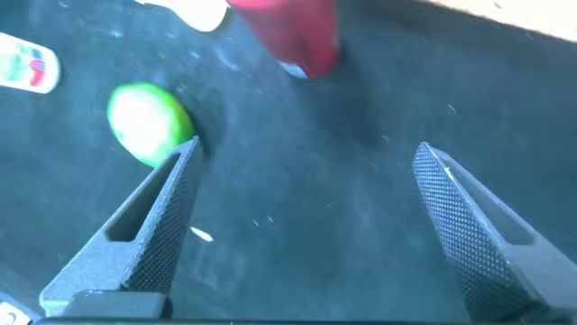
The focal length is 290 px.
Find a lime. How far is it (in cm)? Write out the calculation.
Pixel: (147, 122)
Edges: (119, 141), (173, 96)
Size in the image = √((173 - 119)² + (141 - 96)²) = 70 px
Physical size ≈ 6.0 cm
Depth = focal length × physical size / size in the image = 290 × 6.0 / 70 = 24.9 cm
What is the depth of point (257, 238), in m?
0.281
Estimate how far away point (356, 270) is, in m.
0.257
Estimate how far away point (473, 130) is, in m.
0.230
